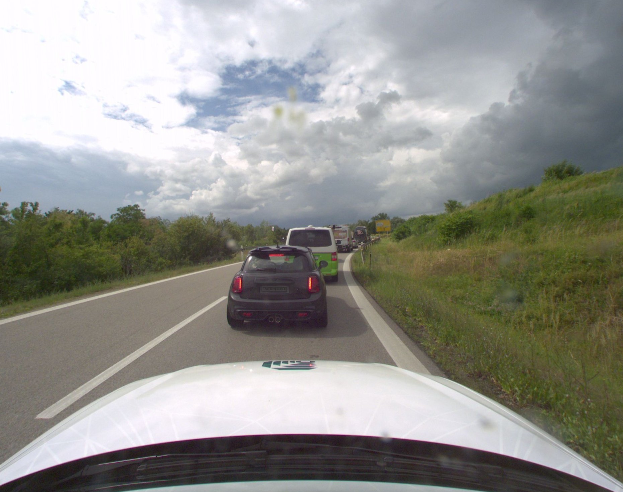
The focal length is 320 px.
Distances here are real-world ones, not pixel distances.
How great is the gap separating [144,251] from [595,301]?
2370 centimetres

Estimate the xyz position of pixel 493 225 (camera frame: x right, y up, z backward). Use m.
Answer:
(11.70, 1.32, -22.24)

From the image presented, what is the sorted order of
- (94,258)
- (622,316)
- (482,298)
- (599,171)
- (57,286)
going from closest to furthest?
(622,316) < (482,298) < (57,286) < (94,258) < (599,171)

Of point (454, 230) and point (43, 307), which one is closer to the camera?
point (43, 307)

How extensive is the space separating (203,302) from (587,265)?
29.3 feet

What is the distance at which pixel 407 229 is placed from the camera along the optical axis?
69060mm

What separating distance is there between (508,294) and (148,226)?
68.8 m

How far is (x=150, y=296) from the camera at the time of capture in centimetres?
878

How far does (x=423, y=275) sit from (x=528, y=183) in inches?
969

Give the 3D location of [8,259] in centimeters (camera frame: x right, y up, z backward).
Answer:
(-1313, -56, -1296)

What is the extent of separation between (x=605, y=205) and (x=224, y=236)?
2781 centimetres

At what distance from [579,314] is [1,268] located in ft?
64.4

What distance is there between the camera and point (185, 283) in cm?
1140

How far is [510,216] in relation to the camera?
2211 centimetres

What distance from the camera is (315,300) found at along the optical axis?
17.6ft

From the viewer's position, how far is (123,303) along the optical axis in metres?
7.69

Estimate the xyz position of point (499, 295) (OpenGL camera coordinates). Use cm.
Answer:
(443, -115, -818)

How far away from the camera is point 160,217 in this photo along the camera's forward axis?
7544 centimetres

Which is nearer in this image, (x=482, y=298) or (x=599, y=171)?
(x=482, y=298)

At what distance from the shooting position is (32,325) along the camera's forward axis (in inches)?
223

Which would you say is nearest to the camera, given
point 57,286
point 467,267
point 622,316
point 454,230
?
point 622,316

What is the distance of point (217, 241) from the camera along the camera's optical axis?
32.3 m
